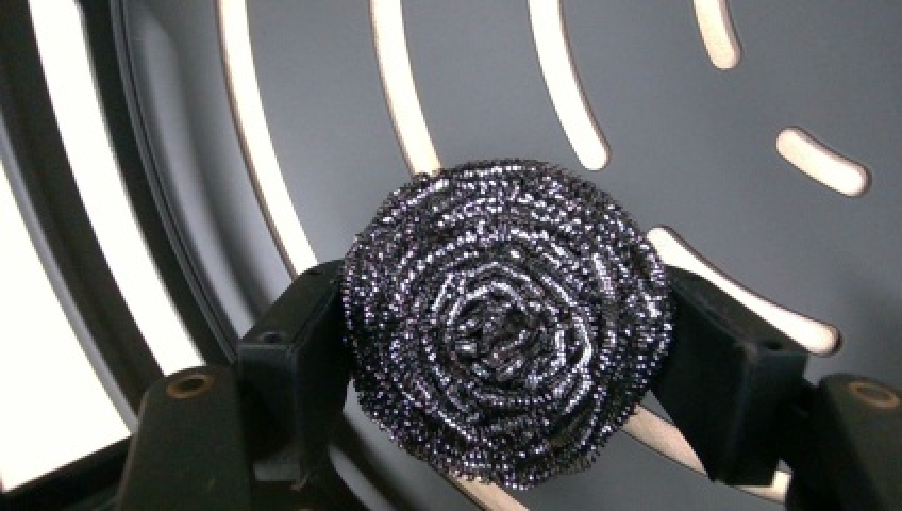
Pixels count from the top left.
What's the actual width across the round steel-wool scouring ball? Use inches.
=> 2.0
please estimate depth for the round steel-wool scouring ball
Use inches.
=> 2.7
